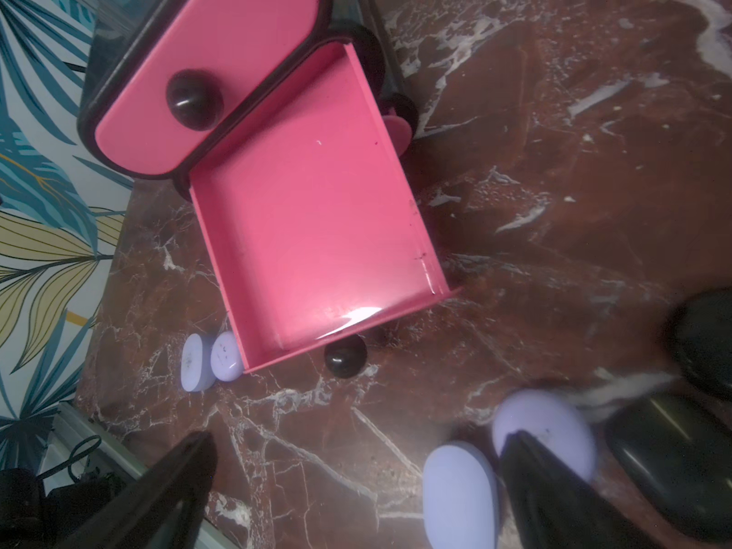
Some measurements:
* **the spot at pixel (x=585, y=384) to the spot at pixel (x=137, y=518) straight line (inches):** 8
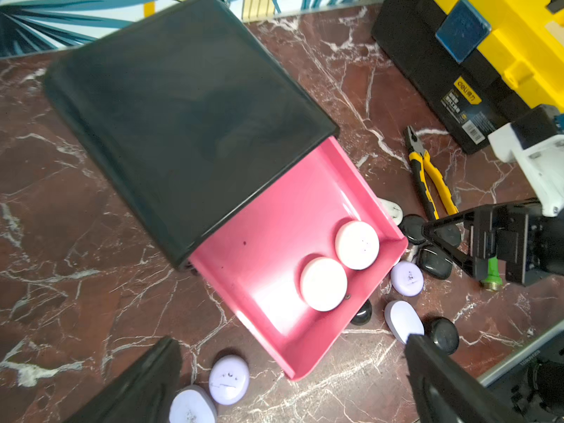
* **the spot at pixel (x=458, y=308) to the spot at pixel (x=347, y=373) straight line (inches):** 8
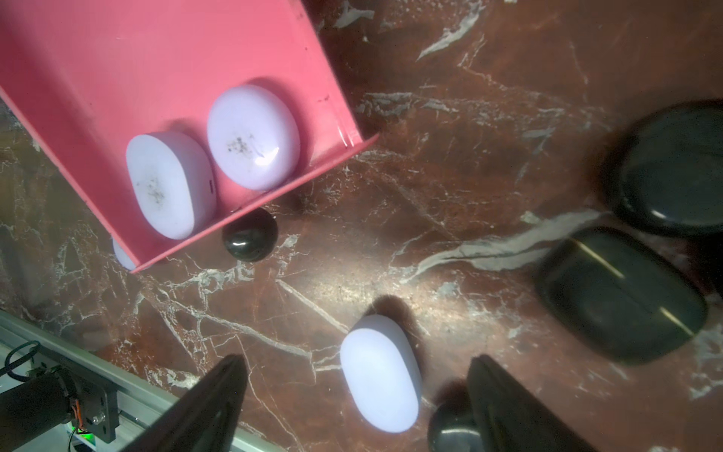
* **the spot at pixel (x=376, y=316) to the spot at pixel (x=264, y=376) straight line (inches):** 5
